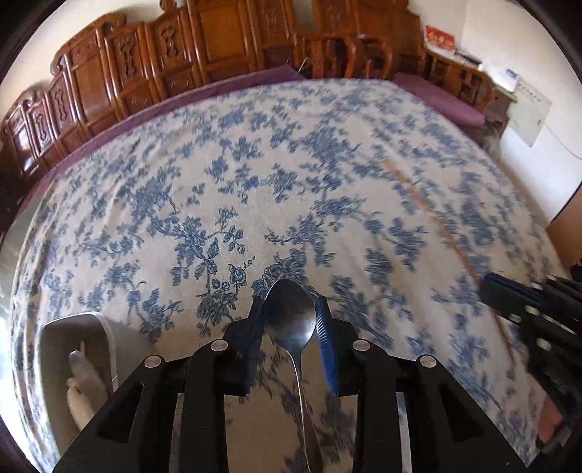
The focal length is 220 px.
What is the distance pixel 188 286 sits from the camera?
171mm

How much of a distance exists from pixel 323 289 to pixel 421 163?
0.22 m

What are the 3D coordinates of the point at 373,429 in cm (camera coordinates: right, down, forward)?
(2.1, 4.7, 4.1)

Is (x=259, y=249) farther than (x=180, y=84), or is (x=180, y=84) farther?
(x=180, y=84)

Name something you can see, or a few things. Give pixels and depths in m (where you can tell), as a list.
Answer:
- blue-flowered tablecloth [254,163]: 0.248 m
- blurred chopstick [432,215]: 0.200 m
- grey utensil tray [106,327]: 0.100 m
- white ceramic spoon [82,370]
- steel spoon [291,320]: 0.124 m

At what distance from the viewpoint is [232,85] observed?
0.71 metres

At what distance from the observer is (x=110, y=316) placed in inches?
6.14

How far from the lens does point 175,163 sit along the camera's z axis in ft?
0.86

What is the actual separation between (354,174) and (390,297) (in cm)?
14.0

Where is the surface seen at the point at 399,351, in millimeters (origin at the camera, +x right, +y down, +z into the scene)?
(80, 76, 138)

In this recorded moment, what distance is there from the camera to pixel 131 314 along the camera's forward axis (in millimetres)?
158

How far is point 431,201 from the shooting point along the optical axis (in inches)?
8.30

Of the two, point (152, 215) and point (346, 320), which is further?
point (152, 215)

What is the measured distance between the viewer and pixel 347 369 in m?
0.07

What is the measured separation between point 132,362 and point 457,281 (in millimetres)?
268

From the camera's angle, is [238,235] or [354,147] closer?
[238,235]

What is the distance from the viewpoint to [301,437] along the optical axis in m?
0.11

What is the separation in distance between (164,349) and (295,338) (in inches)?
4.30
